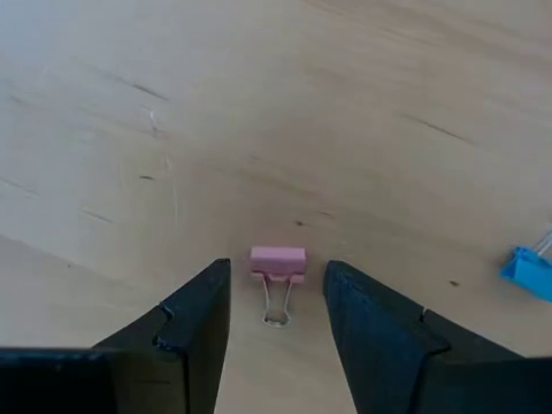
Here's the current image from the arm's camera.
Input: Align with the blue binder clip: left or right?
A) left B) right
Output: B)
